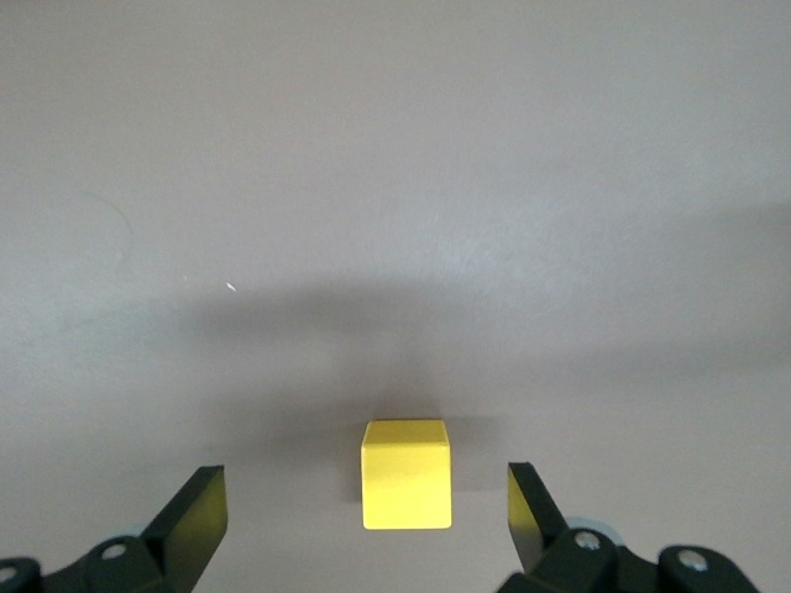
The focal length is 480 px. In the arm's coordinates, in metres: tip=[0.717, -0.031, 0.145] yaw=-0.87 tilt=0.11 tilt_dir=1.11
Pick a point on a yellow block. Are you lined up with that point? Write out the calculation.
Yellow block: at (404, 454)
Spot straight below the gripper: (389, 388)
Offset right in the image ~ 0.009 m
Offset up in the image ~ -0.026 m
Image right, in the arm's axes = (cos(yaw), sin(yaw)) = (cos(-0.87), sin(-0.87)) = (0.645, -0.764)
Image up, in the arm's axes = (-sin(yaw), cos(yaw)) = (0.764, 0.645)
Move = offset right * image right + offset up * image up = 0.009 * (0.645, -0.764) + (-0.026) * (0.764, 0.645) = (-0.014, -0.024) m
New position = tip + move = (0.717, -0.031) + (-0.014, -0.024) = (0.703, -0.055) m
Distance to move = sqrt((-0.014)**2 + (-0.024)**2) = 0.028 m
Lined up (within 0.02 m)? 0.028 >= 0.02, so no
